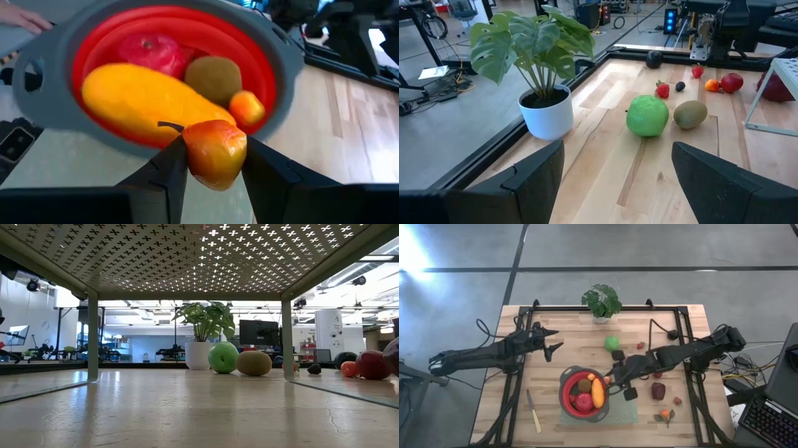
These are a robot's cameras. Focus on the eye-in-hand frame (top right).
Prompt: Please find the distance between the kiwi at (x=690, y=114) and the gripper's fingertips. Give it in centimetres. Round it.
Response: Roughly 31 centimetres.

